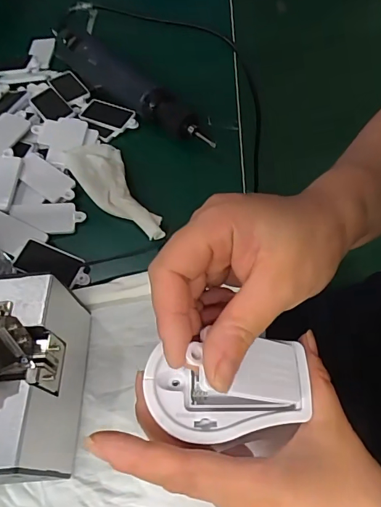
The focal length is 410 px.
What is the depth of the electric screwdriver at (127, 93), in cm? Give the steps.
Opposite edges: (56, 34), (215, 147)
True span parallel to the image plane ≈ 22.1 cm
Apparent span = √((215 − 56)² + (147 − 34)²) = 195 px
Depth = focal length × true span ÷ apparent span = 410 × 22.1 ÷ 195 = 46.5 cm
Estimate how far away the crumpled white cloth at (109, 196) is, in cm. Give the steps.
Opposite edges: (82, 145), (156, 240)
True span parallel to the image plane ≈ 11.8 cm
Apparent span = √((156 − 82)² + (240 − 145)²) = 120 px
Depth = focal length × true span ÷ apparent span = 410 × 11.8 ÷ 120 = 40.3 cm
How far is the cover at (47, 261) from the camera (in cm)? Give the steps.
Opposite edges: (19, 253), (90, 279)
True span parallel to the image plane ≈ 6.9 cm
Apparent span = √((90 − 19)² + (279 − 253)²) = 76 px
Depth = focal length × true span ÷ apparent span = 410 × 6.9 ÷ 76 = 37.2 cm
